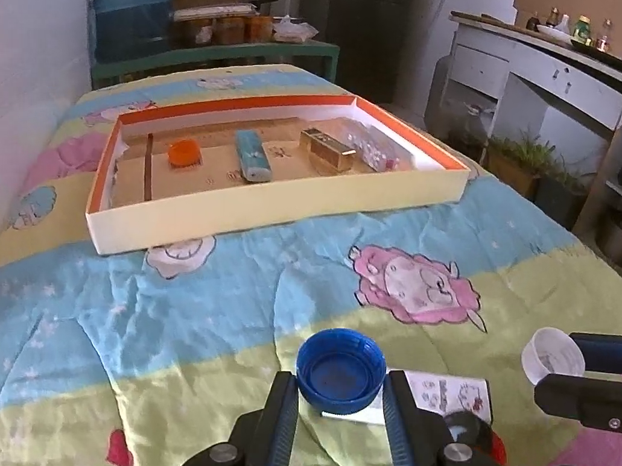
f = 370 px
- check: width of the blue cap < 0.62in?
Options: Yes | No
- No
